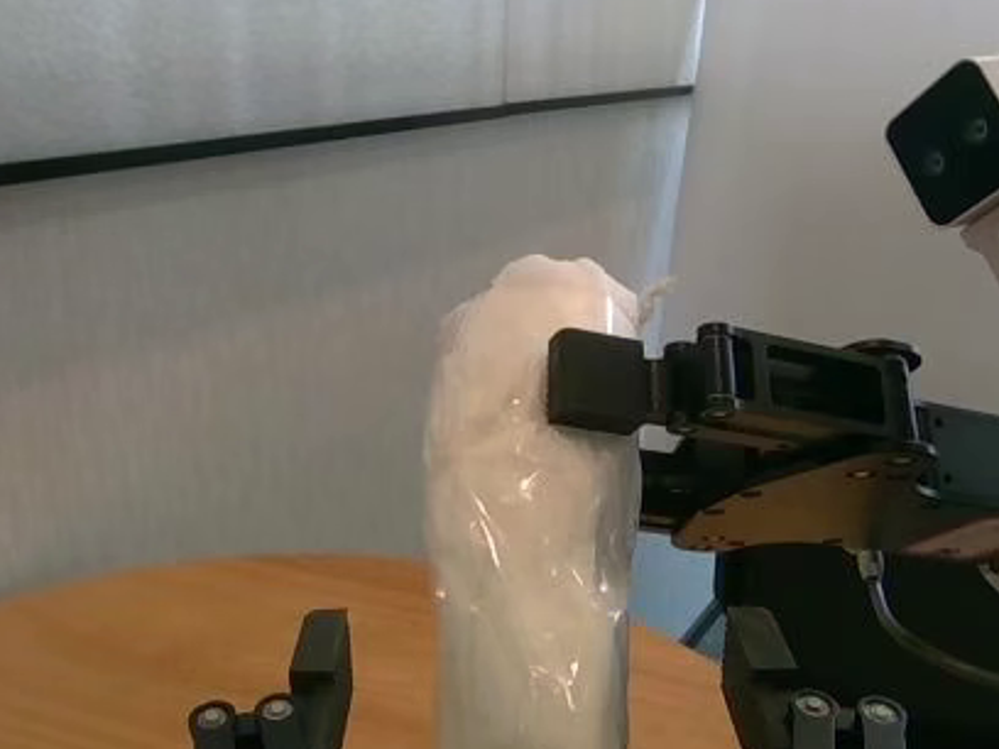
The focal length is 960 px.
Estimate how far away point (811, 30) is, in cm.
116.4
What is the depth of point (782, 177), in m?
1.223
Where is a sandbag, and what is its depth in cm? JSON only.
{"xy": [535, 525], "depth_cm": 18.1}
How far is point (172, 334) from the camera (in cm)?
64.5
